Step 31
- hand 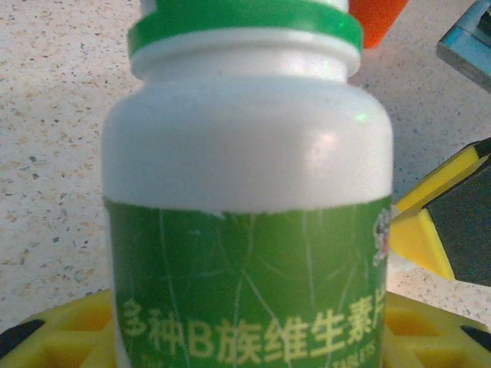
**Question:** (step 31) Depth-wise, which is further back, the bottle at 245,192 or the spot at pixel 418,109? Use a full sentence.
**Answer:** Of the bottle at 245,192 and the spot at pixel 418,109, the one farther from the camera is the spot at pixel 418,109.

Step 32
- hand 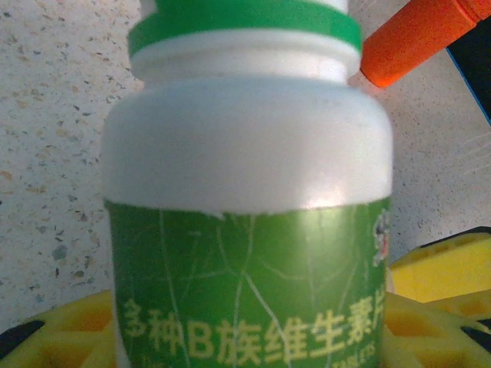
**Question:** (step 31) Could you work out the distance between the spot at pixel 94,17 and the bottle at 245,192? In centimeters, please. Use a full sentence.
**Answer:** Between the spot at pixel 94,17 and the bottle at 245,192, the distance is 27.0 cm.

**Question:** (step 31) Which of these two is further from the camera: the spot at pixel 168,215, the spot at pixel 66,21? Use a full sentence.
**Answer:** As for the spot at pixel 168,215 and the spot at pixel 66,21, the farther away is the spot at pixel 66,21.

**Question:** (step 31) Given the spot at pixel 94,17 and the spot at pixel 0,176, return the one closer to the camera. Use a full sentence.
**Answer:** Of the spot at pixel 94,17 and the spot at pixel 0,176, nearest the camera position is the spot at pixel 0,176.

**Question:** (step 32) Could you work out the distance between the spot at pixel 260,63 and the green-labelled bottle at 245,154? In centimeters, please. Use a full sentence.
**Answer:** Between the spot at pixel 260,63 and the green-labelled bottle at 245,154, the distance is 1.5 cm.

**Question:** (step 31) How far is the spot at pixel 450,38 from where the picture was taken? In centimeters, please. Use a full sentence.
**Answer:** The camera sees the spot at pixel 450,38 at a depth of 14.0 cm.

